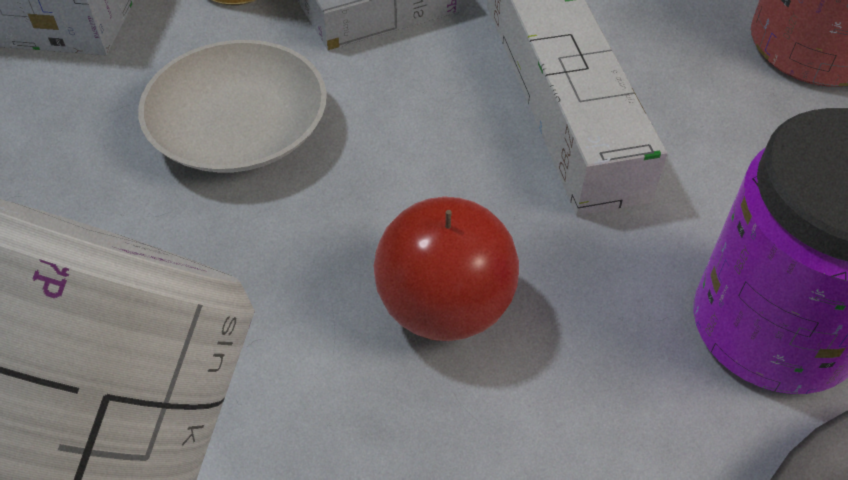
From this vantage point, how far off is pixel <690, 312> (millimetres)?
450
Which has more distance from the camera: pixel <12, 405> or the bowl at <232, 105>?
bowl at <232, 105>
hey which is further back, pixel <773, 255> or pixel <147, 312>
pixel <773, 255>
